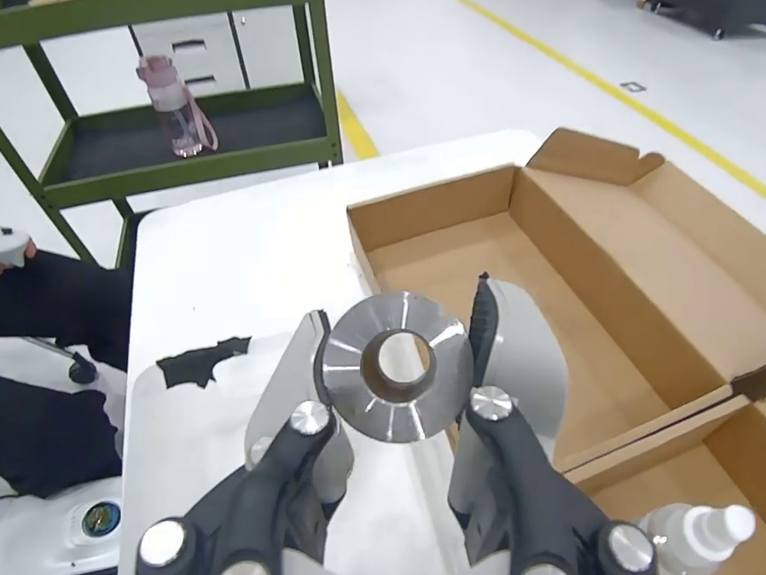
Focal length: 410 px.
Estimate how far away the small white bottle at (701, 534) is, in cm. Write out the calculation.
True size: about 3.5 cm
Opposite edges: (688, 504), (717, 571)
Apparent size = sqrt((717 - 688)^2 + (571 - 504)^2) = 73 px
Distance from the camera = focal length * true size / apparent size = 410 * 3.5 / 73 = 19.7 cm
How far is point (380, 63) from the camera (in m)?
2.214
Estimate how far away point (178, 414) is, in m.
0.315
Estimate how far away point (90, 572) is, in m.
0.487
